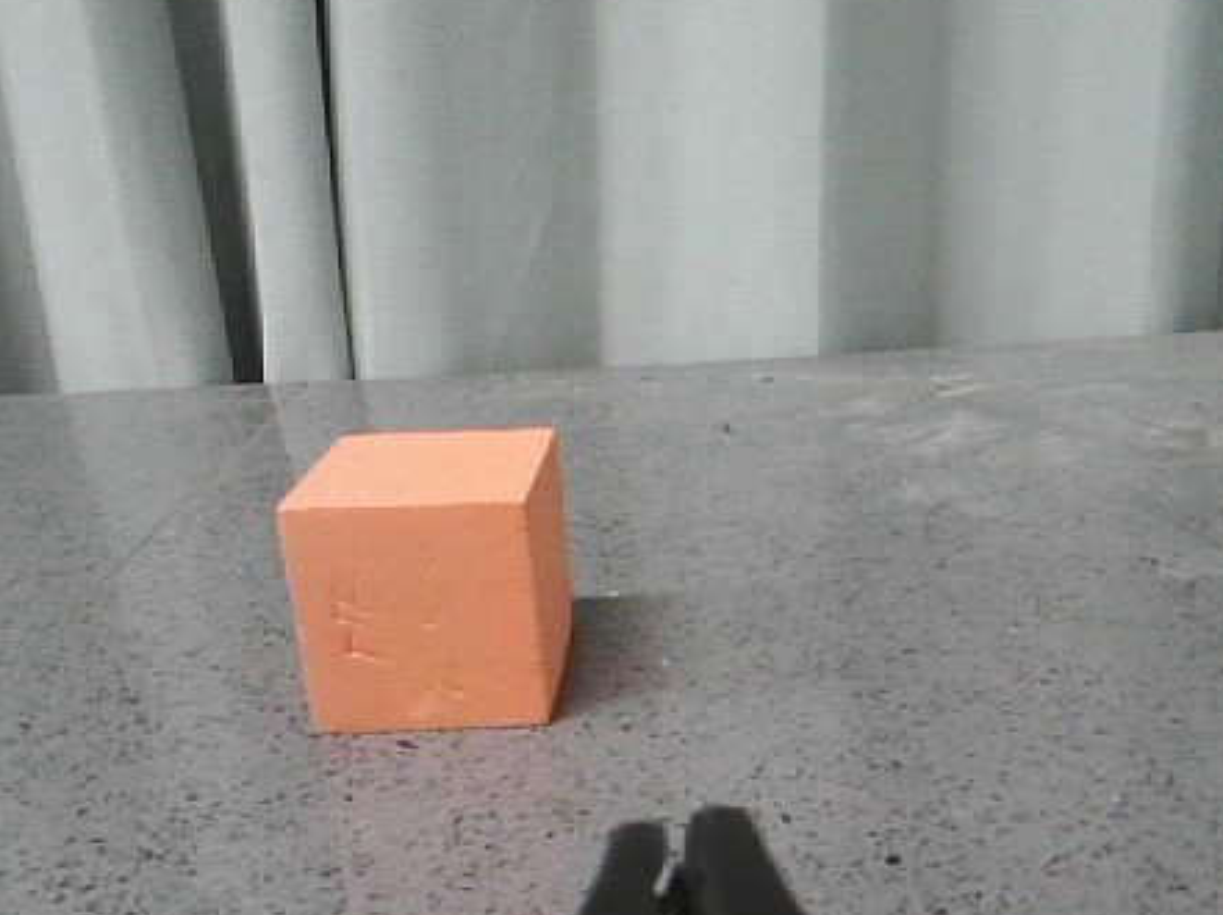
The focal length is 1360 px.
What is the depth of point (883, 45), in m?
0.63
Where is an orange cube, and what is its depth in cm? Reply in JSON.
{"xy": [422, 583], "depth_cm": 33.1}
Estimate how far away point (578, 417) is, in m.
0.60
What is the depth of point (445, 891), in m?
0.28
